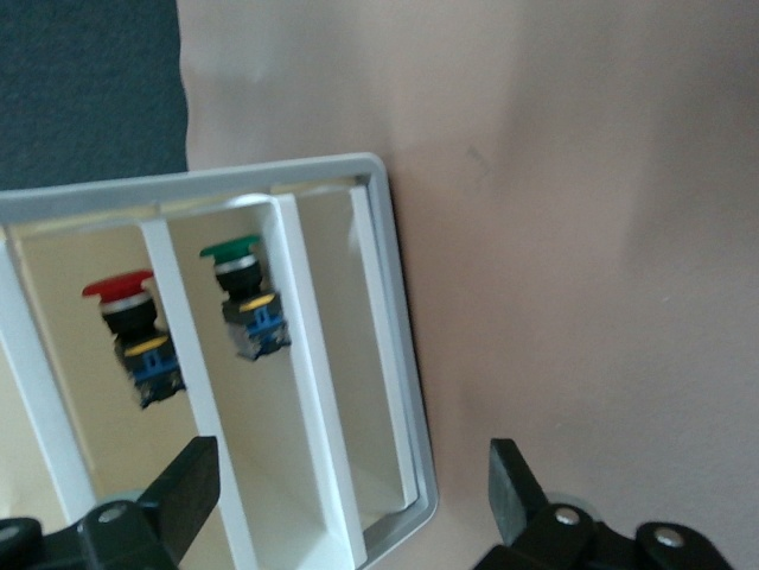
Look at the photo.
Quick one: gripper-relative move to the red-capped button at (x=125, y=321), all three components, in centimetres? left 13.9 cm; up 3.5 cm; forward 10.2 cm
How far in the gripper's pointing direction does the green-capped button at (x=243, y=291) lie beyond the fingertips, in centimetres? 13.5 cm
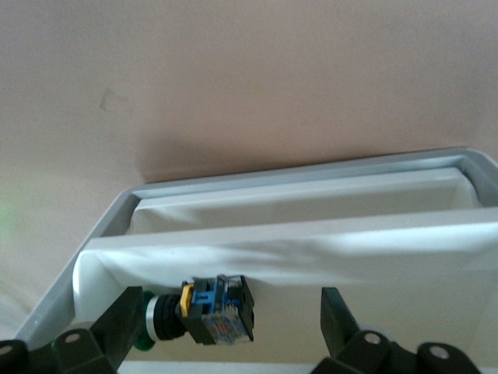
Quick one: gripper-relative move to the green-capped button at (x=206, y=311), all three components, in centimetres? left 1.7 cm; down 1.4 cm; forward 2.0 cm
